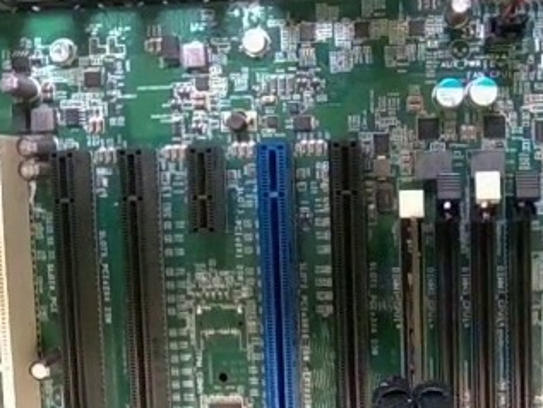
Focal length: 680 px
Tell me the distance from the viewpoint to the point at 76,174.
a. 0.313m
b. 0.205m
b
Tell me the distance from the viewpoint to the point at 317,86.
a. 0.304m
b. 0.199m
b
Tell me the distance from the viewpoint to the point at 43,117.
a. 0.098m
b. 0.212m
b
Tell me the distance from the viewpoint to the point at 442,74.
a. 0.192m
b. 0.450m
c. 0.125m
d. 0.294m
a
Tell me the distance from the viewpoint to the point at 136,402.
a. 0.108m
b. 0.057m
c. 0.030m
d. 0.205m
d
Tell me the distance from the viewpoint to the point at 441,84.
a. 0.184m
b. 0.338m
a
